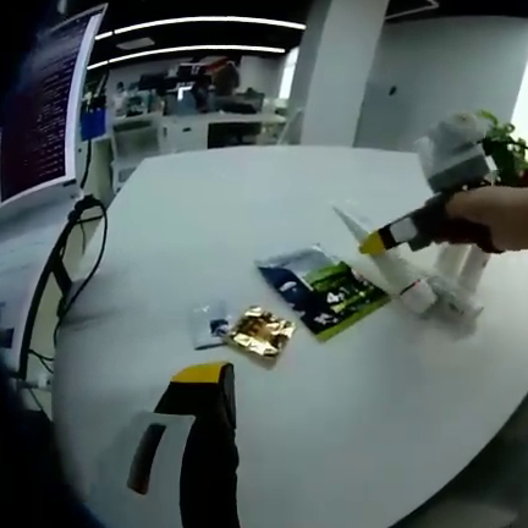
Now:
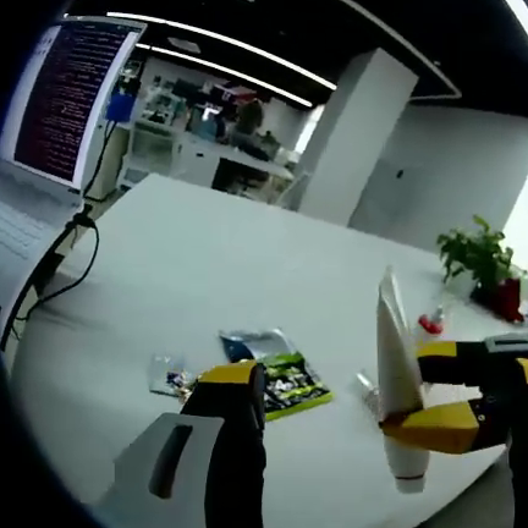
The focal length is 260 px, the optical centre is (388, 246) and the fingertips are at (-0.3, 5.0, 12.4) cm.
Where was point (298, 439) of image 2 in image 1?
[364, 350]
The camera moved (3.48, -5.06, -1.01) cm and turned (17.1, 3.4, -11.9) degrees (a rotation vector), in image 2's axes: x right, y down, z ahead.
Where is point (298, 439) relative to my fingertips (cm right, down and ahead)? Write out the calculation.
Match in image 1: (364, 350)
Lens distortion: too large to triangulate
Depth by eye: about 22.7 cm
Right of the camera: about -10.5 cm
Down from the camera: about 22.5 cm
From the fingertips = (right, down, depth) - fingertips = (-10.5, 22.5, 22.7) - (-0.3, 5.0, 12.4) = (-10.2, 17.5, 10.3) cm
Between the fingers? no
